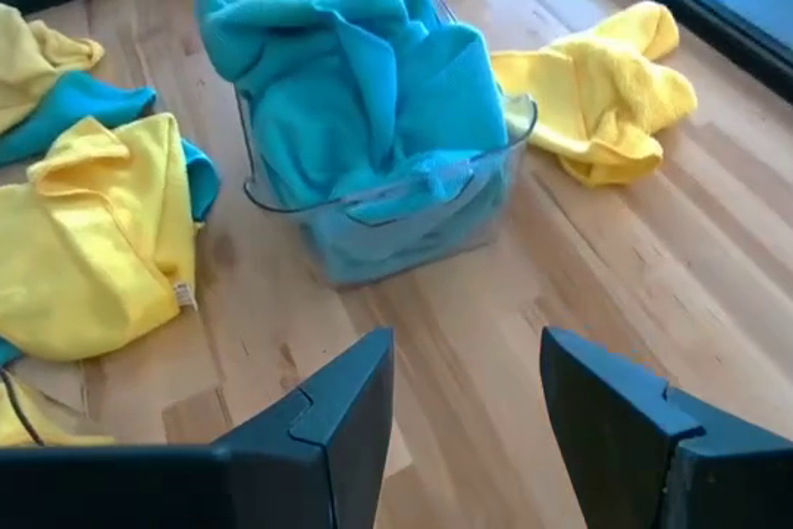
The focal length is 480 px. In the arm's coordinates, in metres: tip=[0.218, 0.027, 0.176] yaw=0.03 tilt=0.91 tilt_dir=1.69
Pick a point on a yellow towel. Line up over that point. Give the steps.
Yellow towel: pixel (72, 241)
Spot straight below the gripper: (480, 472)
Gap right in the image ≈ -0.271 m
Gap up in the image ≈ 0.141 m
Image right, in the arm's axes = (cos(yaw), sin(yaw)) = (cos(0.03), sin(0.03)) = (1.000, 0.030)
Image up, in the arm's axes = (-sin(yaw), cos(yaw)) = (-0.030, 1.000)
Move = gap right * image right + gap up * image up = -0.271 * (1.000, 0.030) + 0.141 * (-0.030, 1.000) = (-0.275, 0.133) m
Goal = tip + move = (0.218, 0.027) + (-0.275, 0.133) = (-0.057, 0.160) m
Length of the move = sqrt((-0.275)^2 + 0.133^2) = 0.305 m
Lined up before the move (within 0.02 m)? 0.305 >= 0.02, so no
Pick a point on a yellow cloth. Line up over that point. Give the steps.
Yellow cloth: pixel (611, 97)
Spot straight below the gripper: (480, 472)
Gap right in the image ≈ 0.121 m
Gap up in the image ≈ 0.275 m
Image right, in the arm's axes = (cos(yaw), sin(yaw)) = (cos(0.03), sin(0.03)) = (1.000, 0.030)
Image up, in the arm's axes = (-sin(yaw), cos(yaw)) = (-0.030, 1.000)
Move = gap right * image right + gap up * image up = 0.121 * (1.000, 0.030) + 0.275 * (-0.030, 1.000) = (0.113, 0.279) m
Goal = tip + move = (0.218, 0.027) + (0.113, 0.279) = (0.331, 0.306) m
Length of the move = sqrt(0.113^2 + 0.279^2) = 0.301 m
Lined up before the move (within 0.02 m)? 0.301 >= 0.02, so no
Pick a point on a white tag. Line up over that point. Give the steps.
White tag: pixel (187, 300)
Spot straight below the gripper: (480, 472)
Gap right in the image ≈ -0.199 m
Gap up in the image ≈ 0.111 m
Image right, in the arm's axes = (cos(yaw), sin(yaw)) = (cos(0.03), sin(0.03)) = (1.000, 0.030)
Image up, in the arm's axes = (-sin(yaw), cos(yaw)) = (-0.030, 1.000)
Move = gap right * image right + gap up * image up = -0.199 * (1.000, 0.030) + 0.111 * (-0.030, 1.000) = (-0.202, 0.105) m
Goal = tip + move = (0.218, 0.027) + (-0.202, 0.105) = (0.016, 0.132) m
Length of the move = sqrt((-0.202)^2 + 0.105^2) = 0.228 m
Lined up before the move (within 0.02 m)? 0.228 >= 0.02, so no
